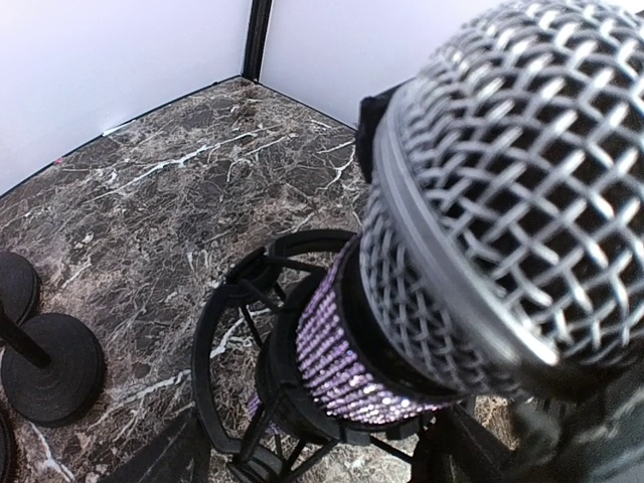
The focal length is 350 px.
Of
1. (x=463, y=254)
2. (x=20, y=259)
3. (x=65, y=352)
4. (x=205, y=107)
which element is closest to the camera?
(x=463, y=254)

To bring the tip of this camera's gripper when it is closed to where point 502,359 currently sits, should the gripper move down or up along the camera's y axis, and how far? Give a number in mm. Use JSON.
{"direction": "up", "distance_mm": 39}

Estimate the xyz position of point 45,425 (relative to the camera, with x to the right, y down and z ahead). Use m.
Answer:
(-0.227, 0.154, 0.202)

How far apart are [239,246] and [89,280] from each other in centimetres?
17.2

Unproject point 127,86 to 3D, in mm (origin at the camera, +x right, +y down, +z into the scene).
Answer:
(-305, -257, 470)

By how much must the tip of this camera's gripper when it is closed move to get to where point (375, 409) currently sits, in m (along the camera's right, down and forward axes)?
(0.012, -0.016, -0.021)

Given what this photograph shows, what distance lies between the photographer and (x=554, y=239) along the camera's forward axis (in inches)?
1.26

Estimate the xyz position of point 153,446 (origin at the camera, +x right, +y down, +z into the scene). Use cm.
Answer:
(-3.8, 4.9, 6.7)

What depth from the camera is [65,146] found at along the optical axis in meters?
0.427

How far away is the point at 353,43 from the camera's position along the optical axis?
1.872ft

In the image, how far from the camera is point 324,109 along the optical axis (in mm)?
695

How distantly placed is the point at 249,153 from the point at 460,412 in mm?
463

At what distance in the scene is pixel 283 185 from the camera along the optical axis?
45.7cm

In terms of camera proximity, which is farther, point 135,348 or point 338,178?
point 338,178

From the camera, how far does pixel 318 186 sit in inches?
18.49

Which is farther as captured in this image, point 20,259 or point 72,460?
point 20,259

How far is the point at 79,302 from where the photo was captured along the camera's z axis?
0.288 meters

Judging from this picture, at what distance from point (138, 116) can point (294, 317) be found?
1.912ft

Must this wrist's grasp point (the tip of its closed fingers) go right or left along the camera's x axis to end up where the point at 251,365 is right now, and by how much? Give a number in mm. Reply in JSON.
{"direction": "left", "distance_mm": 58}

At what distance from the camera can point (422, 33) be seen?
0.492 m

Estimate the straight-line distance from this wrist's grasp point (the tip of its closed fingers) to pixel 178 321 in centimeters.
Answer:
25.0

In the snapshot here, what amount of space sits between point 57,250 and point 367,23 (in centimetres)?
59.7

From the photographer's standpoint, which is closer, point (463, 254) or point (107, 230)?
point (463, 254)

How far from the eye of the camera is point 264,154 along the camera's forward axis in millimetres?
492

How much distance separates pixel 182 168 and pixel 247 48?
39.4 centimetres

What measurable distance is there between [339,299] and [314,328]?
15 millimetres

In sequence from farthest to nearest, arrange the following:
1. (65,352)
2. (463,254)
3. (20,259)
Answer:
(20,259) > (65,352) > (463,254)
